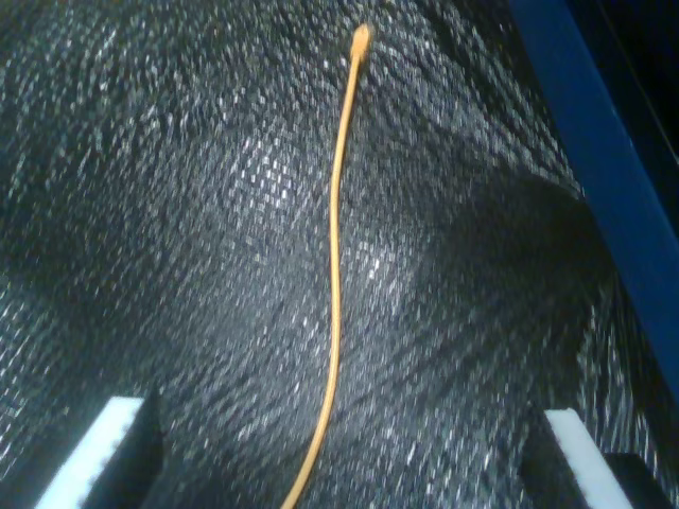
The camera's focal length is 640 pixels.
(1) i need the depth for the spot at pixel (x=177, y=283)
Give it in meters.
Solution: roughly 0.467 meters
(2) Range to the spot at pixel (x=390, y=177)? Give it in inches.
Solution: roughly 19.6 inches
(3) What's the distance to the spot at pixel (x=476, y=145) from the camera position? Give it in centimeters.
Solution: roughly 50.9 centimeters
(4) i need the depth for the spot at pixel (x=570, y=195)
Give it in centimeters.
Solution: roughly 49.8 centimeters
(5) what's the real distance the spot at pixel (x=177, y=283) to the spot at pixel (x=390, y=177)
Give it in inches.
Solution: roughly 7.0 inches
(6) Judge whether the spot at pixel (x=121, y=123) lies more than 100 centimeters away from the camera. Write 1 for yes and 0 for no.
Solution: 0
